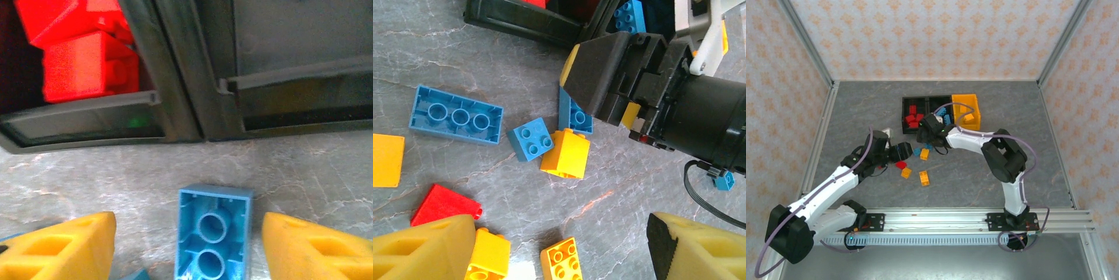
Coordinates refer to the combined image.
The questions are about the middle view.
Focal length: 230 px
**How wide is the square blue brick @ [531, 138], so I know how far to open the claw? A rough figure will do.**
35 millimetres.

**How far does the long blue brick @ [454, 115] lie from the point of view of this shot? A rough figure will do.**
178 millimetres.

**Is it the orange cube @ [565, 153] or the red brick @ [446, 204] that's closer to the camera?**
The red brick.

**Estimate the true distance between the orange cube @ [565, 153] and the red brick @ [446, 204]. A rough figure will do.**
106 millimetres.

